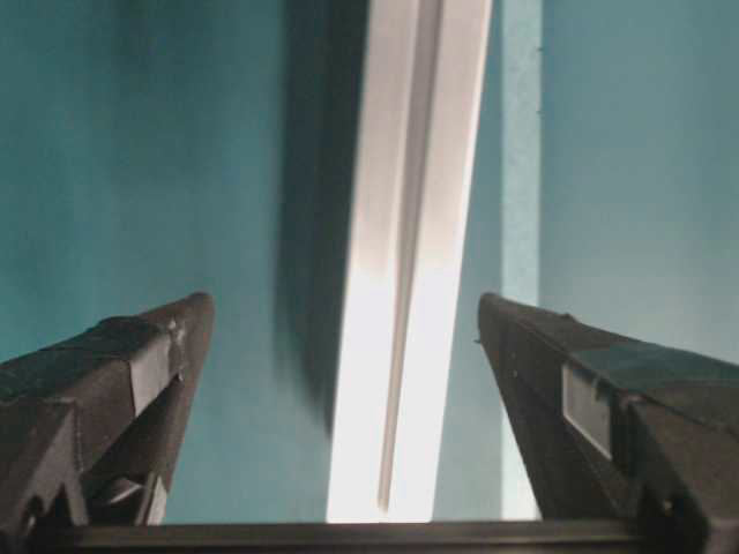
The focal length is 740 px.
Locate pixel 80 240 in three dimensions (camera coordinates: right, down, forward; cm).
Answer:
(-9.7, -1.1, 25.9)

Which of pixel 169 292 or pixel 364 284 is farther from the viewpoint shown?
pixel 169 292

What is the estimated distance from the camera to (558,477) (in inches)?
4.97

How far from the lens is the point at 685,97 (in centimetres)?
23.9

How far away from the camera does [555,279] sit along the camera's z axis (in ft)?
0.833

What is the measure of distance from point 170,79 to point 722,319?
0.676ft

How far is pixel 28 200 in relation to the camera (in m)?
0.258

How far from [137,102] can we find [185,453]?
0.128 meters

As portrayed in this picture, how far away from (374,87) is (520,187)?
8.3 cm

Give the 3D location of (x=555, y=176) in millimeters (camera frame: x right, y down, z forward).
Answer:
(67, -32, 247)

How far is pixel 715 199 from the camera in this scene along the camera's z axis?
24.5 cm

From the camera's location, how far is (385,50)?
18.2 centimetres

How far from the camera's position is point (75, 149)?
0.832 feet

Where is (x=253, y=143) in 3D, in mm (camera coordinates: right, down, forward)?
(-35, -44, 248)

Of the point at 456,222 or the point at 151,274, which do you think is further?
the point at 151,274

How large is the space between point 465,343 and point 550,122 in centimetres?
8.1

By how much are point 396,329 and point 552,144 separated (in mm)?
91

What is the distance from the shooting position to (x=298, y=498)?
0.274m

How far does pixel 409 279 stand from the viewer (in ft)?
0.643
